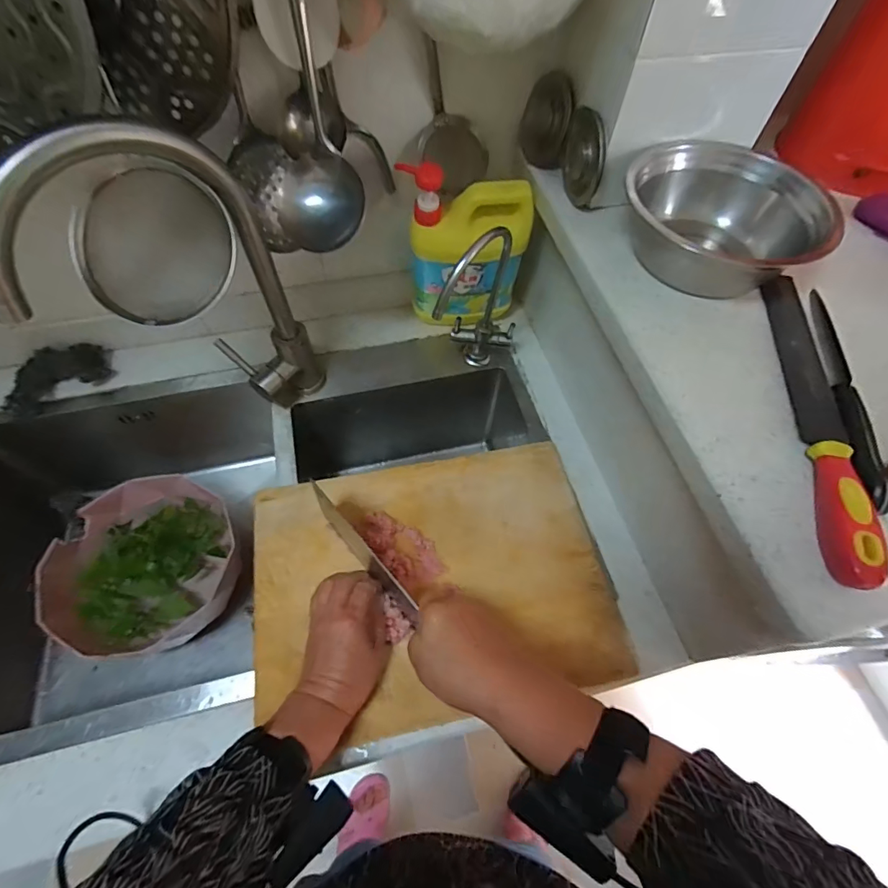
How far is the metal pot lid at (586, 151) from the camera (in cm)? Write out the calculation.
Endpoints: (593, 109), (574, 206)
Real span ≈ 10.0 cm
Apparent span = sqrt((593 - 574)^2 + (206 - 109)^2) = 99 px
Focal length ≈ 460 px
Distance from the camera = focal length * real span / apparent span = 460 * 10.0 / 99 = 46.5 cm
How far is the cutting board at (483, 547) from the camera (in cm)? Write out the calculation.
Endpoints: (254, 701), (617, 594)
Real span ≈ 41.2 cm
Apparent span = sqrt((617 - 254)^2 + (701 - 594)^2) = 378 px
Distance from the camera = focal length * real span / apparent span = 460 * 41.2 / 378 = 50.1 cm
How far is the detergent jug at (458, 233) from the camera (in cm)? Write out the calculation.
Endpoints: (434, 163), (434, 324)
Real span ≈ 20.2 cm
Apparent span = 324 - 163 = 161 px
Distance from the camera = focal length * real span / apparent span = 460 * 20.2 / 161 = 57.7 cm
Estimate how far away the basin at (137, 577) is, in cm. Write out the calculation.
Endpoints: (36, 567), (241, 567)
Real span ≈ 29.3 cm
Apparent span = 241 - 36 = 205 px
Distance from the camera = focal length * real span / apparent span = 460 * 29.3 / 205 = 65.7 cm
